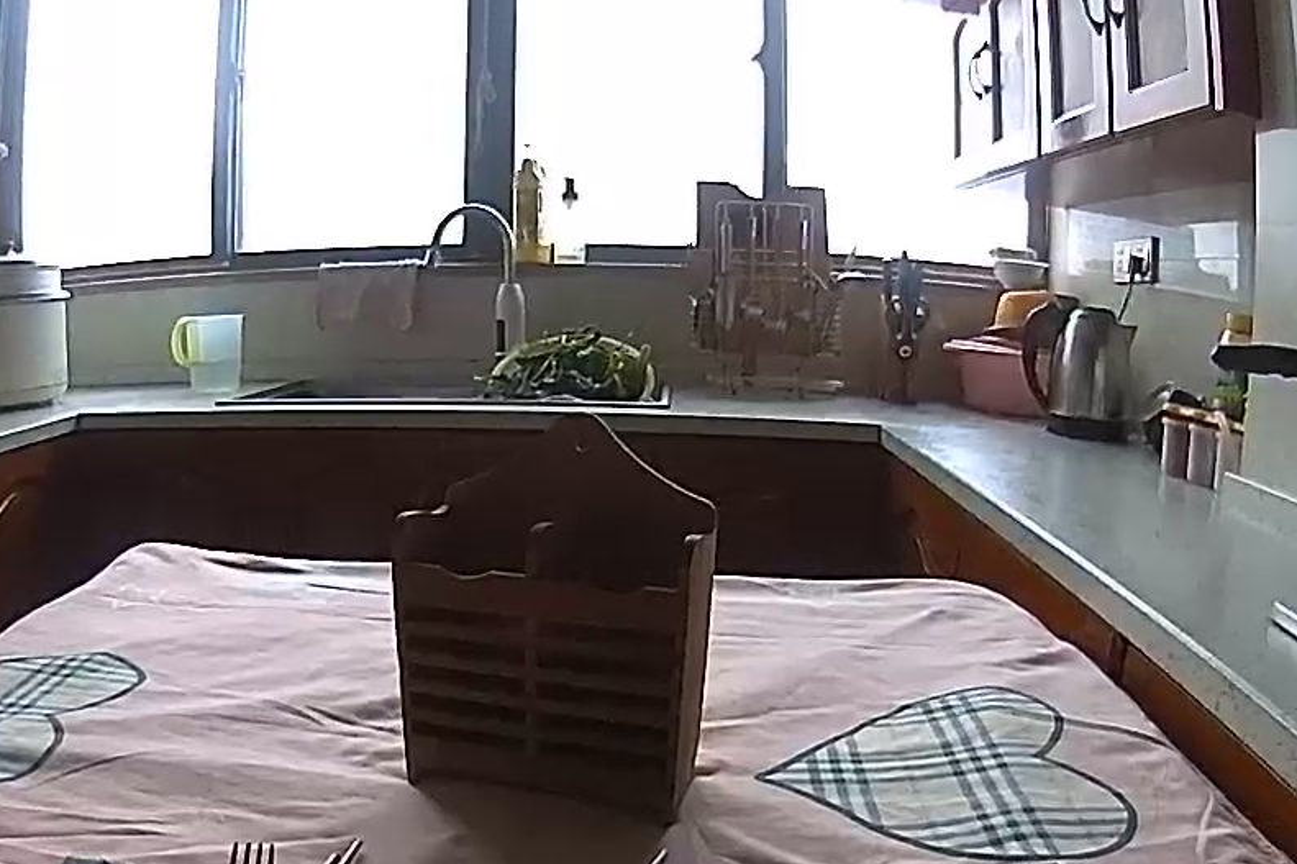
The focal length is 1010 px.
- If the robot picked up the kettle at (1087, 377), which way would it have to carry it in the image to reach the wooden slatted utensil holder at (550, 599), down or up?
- Down
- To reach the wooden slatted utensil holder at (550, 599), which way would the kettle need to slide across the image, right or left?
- Left
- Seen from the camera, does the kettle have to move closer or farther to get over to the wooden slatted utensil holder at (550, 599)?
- Closer
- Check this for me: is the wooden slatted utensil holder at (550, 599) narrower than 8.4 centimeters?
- No
